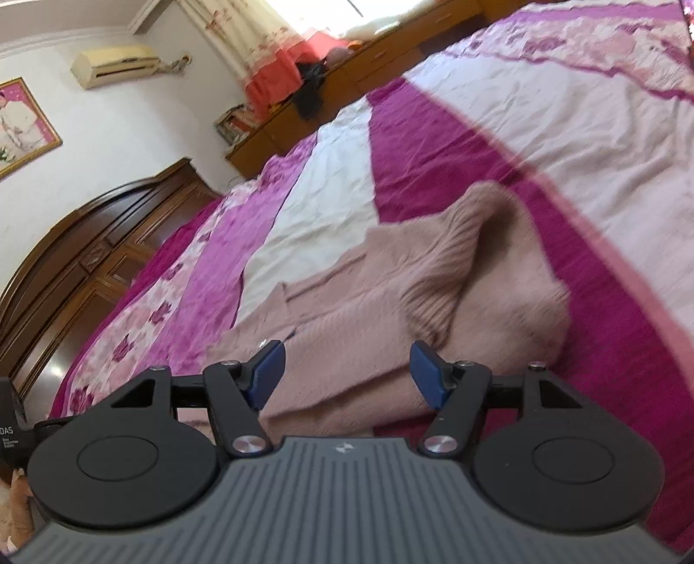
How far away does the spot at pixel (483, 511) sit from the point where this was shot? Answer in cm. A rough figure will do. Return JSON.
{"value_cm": 4}
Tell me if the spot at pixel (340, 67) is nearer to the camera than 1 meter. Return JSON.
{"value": false}
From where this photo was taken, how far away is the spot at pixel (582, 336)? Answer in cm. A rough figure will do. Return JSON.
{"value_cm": 13}
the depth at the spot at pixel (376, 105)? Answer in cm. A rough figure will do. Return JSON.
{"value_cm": 115}
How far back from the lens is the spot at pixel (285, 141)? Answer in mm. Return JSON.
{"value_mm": 2375}
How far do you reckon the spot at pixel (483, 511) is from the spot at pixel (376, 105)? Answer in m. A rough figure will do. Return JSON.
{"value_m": 1.31}
